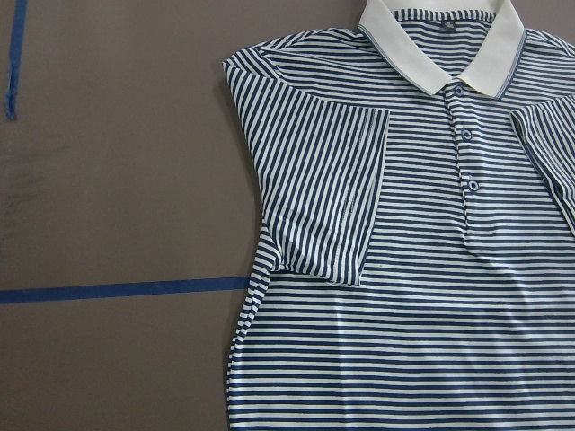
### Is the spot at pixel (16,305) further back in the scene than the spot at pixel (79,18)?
No

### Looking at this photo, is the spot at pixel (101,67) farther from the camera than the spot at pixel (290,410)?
Yes

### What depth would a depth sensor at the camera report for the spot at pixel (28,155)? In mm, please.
342

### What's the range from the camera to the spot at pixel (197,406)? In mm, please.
308

